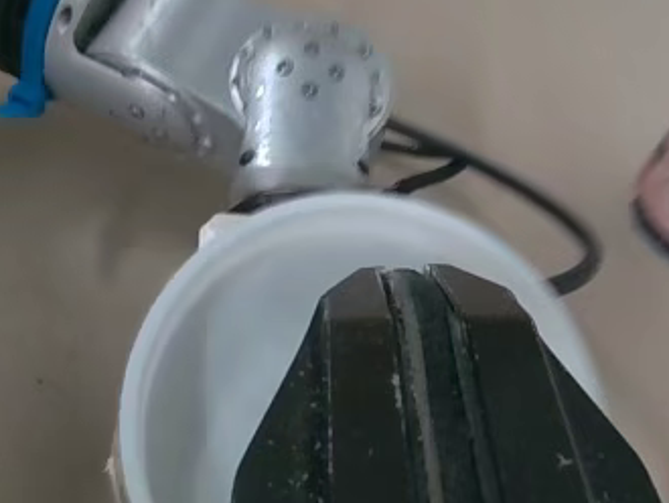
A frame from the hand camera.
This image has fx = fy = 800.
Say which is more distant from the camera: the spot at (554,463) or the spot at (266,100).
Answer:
The spot at (266,100).
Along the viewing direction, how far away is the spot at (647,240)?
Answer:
Looks like 13.1 inches.
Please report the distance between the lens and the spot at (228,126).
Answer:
10.3 inches from the camera.
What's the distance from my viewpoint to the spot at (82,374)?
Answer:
The depth is 10.4 inches.
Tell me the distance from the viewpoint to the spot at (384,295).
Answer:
I'd estimate 3.1 inches.
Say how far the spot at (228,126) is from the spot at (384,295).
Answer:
Estimated: 7.5 inches.
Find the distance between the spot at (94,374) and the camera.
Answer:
Somewhere near 10.5 inches.
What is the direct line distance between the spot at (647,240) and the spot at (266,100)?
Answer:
~7.0 inches
